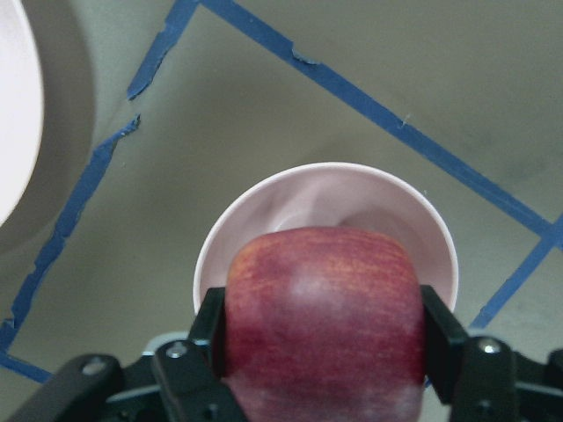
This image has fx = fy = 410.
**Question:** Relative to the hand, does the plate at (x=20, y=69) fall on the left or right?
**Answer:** Left.

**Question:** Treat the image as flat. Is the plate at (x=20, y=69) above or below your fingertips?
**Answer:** Above.

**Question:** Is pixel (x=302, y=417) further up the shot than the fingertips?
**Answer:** No.

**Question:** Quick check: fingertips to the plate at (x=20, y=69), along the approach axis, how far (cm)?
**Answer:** 5 centimetres.

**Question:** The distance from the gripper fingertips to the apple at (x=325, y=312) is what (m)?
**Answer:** 0.04 metres.

